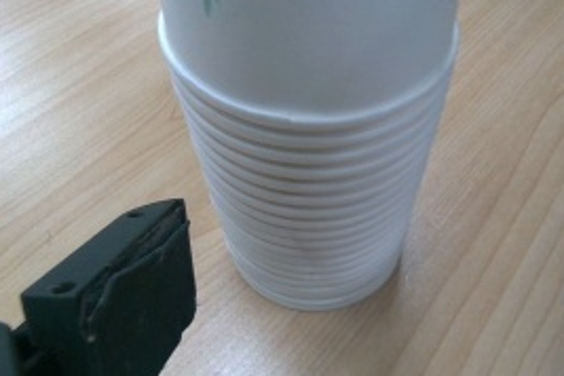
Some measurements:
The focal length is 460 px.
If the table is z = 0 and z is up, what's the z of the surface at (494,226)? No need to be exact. 0 centimetres
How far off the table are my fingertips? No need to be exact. 7 centimetres
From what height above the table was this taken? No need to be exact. 16 centimetres
